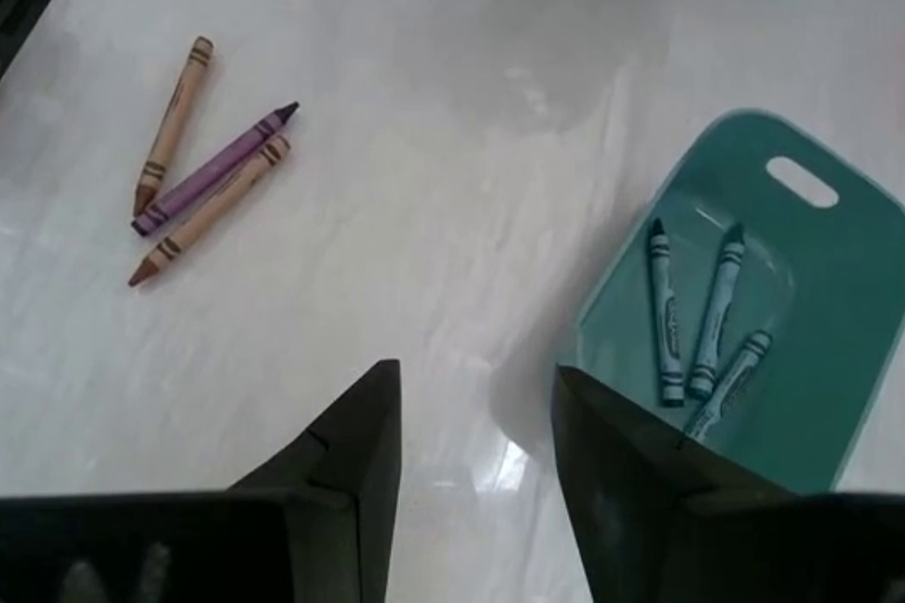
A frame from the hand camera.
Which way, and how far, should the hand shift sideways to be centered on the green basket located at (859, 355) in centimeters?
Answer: right 16.3 cm
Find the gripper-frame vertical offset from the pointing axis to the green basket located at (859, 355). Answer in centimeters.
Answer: down 4.5 cm
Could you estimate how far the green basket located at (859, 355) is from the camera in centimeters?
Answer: 22.2 cm
